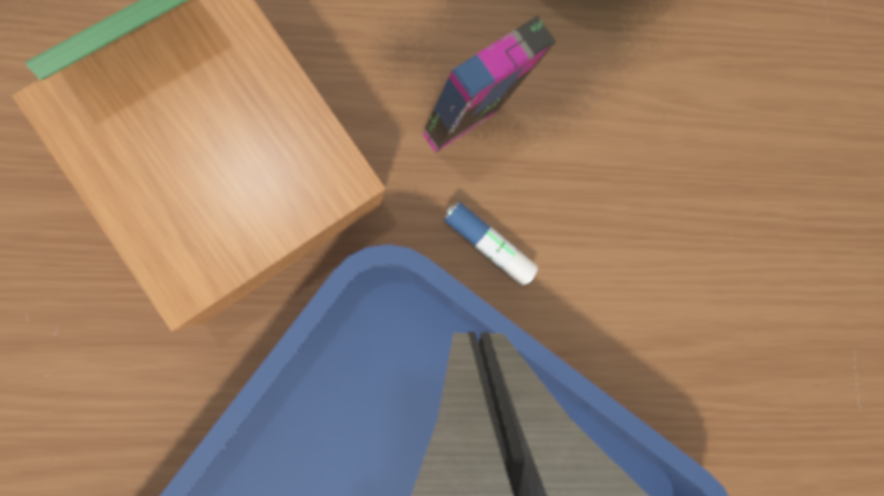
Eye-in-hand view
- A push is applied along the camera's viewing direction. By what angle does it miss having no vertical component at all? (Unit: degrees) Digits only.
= 78
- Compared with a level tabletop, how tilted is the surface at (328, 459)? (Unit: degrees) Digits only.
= 0
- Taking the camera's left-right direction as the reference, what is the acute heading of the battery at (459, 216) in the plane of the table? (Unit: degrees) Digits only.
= 39
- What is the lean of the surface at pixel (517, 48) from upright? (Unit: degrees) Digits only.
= 89
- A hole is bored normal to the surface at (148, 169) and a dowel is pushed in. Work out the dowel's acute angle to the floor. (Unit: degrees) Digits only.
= 90
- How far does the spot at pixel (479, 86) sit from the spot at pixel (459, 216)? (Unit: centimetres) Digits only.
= 6.3
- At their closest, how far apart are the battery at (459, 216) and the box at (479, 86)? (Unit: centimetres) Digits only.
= 2.4
